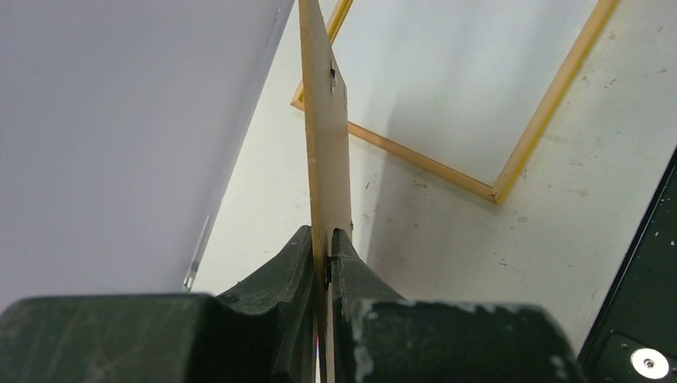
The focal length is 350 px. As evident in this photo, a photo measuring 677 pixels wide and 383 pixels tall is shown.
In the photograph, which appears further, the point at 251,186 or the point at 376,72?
the point at 251,186

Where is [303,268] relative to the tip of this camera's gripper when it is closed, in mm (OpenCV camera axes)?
(-4, 4, -50)

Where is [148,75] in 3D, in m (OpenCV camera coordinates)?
(-0.343, -0.220, 0.625)

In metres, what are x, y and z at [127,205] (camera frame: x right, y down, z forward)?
(-0.417, 0.019, 0.682)

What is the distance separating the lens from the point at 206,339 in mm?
34

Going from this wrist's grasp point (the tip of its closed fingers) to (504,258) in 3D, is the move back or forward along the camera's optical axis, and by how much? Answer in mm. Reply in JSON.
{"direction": "forward", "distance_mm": 298}

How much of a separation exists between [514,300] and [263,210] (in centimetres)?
48.2

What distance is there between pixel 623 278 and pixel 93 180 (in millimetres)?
802

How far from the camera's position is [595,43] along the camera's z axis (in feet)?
1.386

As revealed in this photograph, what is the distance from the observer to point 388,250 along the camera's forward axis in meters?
0.543

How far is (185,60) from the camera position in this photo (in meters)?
0.667

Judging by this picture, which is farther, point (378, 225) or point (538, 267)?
point (378, 225)

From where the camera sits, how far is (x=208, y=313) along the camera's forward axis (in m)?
0.035

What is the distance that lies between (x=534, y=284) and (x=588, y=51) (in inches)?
11.71

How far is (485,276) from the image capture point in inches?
18.03

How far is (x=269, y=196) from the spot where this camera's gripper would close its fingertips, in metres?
0.579

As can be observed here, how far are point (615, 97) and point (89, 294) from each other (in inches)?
36.54

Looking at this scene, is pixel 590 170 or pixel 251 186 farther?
pixel 251 186

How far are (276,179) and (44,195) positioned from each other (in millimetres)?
392

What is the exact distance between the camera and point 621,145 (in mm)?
394

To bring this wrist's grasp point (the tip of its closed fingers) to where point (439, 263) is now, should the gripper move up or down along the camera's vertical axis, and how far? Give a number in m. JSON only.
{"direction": "down", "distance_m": 0.080}

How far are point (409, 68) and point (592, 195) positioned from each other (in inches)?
12.73

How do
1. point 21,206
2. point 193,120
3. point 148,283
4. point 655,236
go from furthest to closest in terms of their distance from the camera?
point 148,283, point 193,120, point 21,206, point 655,236

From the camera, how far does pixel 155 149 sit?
2.248 ft

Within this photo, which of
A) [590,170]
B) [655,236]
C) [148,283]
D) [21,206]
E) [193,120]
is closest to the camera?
[655,236]

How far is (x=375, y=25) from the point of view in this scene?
2.043ft

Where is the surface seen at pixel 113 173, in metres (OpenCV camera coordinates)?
(-0.417, -0.042, 0.640)
